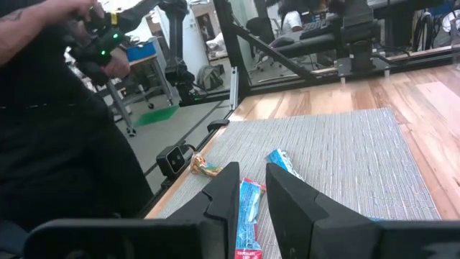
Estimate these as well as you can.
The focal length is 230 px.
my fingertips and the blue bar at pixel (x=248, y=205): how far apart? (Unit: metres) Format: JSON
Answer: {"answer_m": 0.217}
